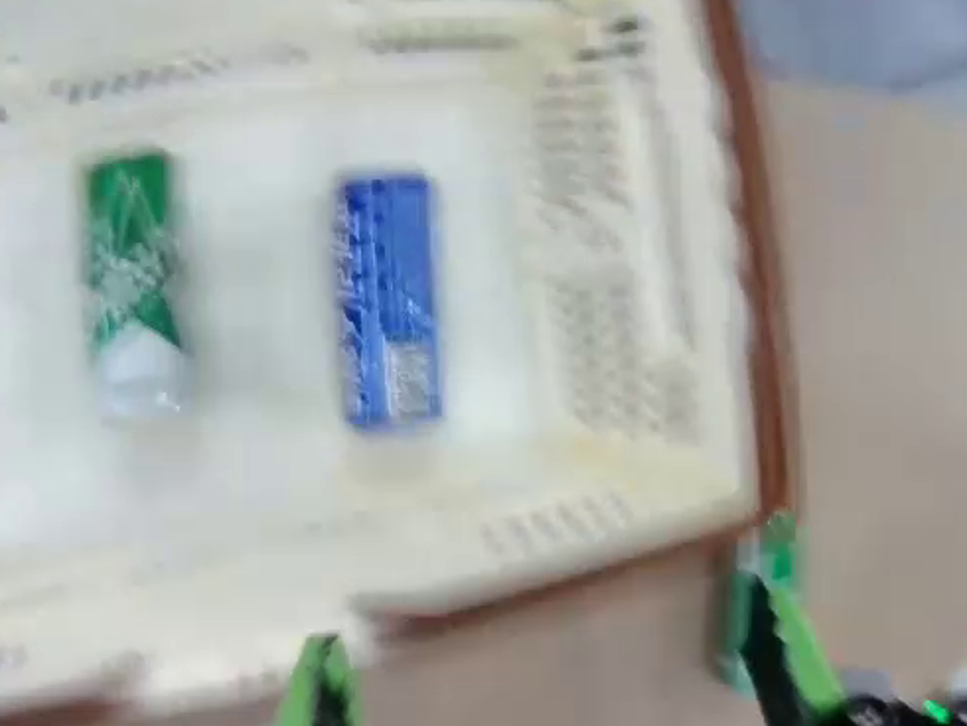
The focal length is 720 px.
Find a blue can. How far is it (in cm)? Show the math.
Position in the image: (385, 298)
Edges: (383, 173), (392, 431)
Span in the image = √((392 − 383)² + (431 − 173)²) = 258 px
True span ≈ 13.7 cm
Depth = focal length × true span ÷ span in the image = 720 × 13.7 ÷ 258 = 38.2 cm
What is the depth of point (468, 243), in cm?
40.6
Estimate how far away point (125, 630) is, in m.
0.21
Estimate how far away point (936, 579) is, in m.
0.60
